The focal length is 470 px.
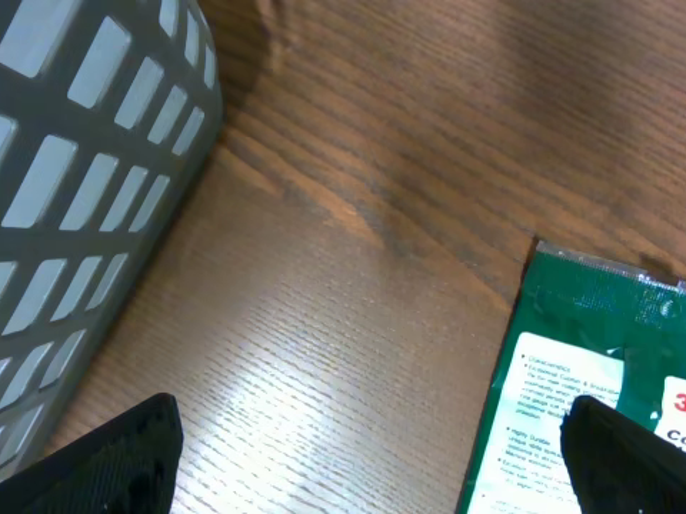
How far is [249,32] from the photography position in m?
0.243

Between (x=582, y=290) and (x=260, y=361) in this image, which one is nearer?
(x=582, y=290)

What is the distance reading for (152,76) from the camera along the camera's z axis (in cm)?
14.6

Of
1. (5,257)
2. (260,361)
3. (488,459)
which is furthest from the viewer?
(260,361)

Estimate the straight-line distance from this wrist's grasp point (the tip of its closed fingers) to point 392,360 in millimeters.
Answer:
138

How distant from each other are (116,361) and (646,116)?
0.973ft

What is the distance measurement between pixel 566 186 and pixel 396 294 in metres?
0.100

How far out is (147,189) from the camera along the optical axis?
0.595 feet

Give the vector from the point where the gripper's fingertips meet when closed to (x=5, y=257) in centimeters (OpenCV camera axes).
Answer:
(-9.3, -3.4, 3.1)

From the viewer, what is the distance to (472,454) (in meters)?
0.225

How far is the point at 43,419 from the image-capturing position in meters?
0.208

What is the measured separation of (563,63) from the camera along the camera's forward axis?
0.743ft

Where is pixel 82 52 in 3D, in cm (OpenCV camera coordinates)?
(-6.3, -5.0, 11.6)

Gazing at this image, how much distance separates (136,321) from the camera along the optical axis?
24.5 centimetres

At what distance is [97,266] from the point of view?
6.88 inches

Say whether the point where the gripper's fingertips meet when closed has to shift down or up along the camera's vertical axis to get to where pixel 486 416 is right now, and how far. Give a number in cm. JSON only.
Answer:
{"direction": "down", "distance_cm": 4.3}

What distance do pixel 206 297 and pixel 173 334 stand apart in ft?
0.084

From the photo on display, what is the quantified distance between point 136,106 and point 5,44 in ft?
0.161

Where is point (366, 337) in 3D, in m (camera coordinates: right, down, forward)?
(0.012, 0.040, 0.232)

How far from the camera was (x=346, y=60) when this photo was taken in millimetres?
238

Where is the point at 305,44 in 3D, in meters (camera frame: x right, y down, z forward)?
(-0.019, -0.109, 0.240)

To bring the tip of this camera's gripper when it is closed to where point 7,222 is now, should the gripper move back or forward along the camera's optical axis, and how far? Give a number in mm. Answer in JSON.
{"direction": "forward", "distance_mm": 25}

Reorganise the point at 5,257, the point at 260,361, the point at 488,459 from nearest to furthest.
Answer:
the point at 5,257
the point at 488,459
the point at 260,361

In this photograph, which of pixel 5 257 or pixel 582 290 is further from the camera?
pixel 582 290

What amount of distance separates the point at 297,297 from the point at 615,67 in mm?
197

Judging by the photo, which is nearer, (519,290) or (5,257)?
(5,257)

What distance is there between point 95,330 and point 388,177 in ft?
0.501
